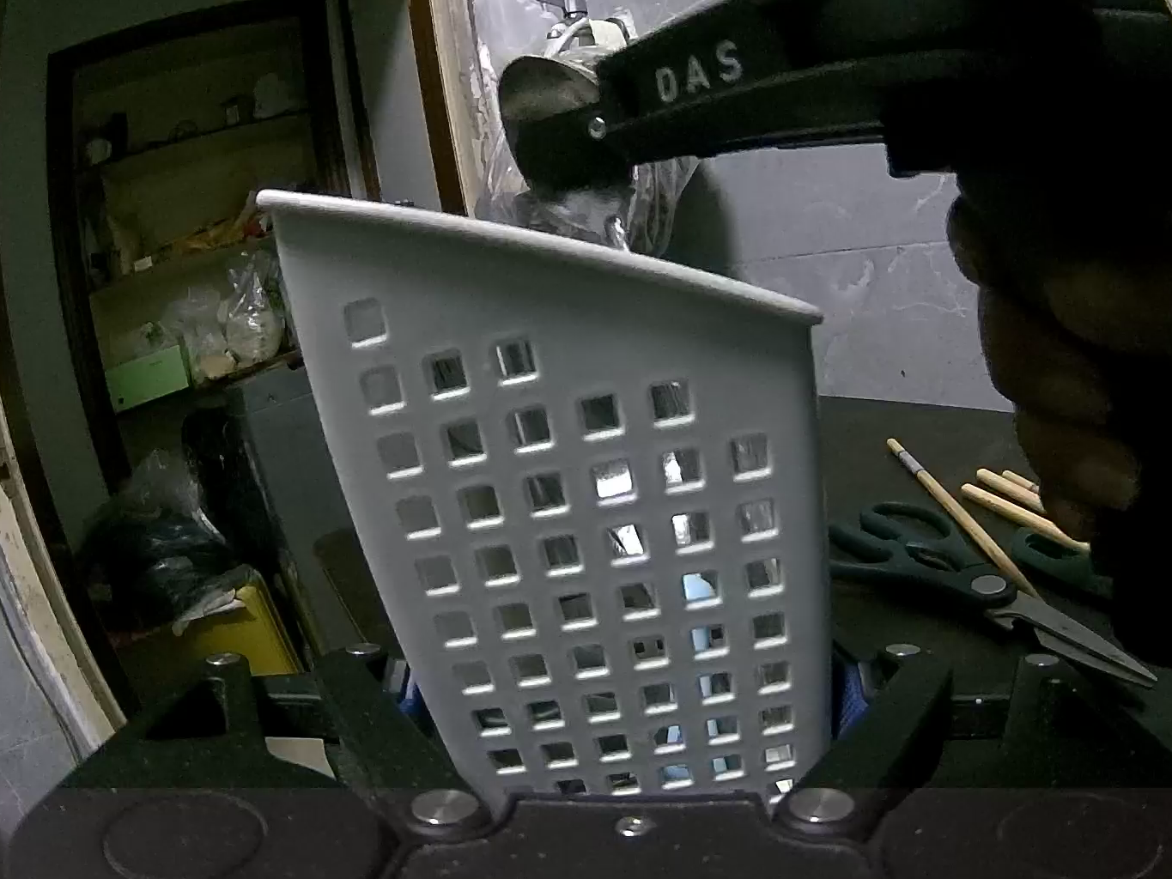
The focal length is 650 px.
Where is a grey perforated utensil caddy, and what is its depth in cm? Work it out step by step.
Location: (572, 442)
Edges: (347, 500), (820, 486)
Size in pixels = √((820 − 347)² + (500 − 486)²) = 473 px
Physical size ≈ 6.5 cm
Depth = focal length × physical size / size in pixels = 650 × 6.5 / 473 = 8.9 cm
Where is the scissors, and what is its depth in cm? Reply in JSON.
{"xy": [891, 550], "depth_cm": 28.1}
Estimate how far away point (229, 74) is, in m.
1.45
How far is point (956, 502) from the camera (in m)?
0.32
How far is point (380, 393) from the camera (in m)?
0.08
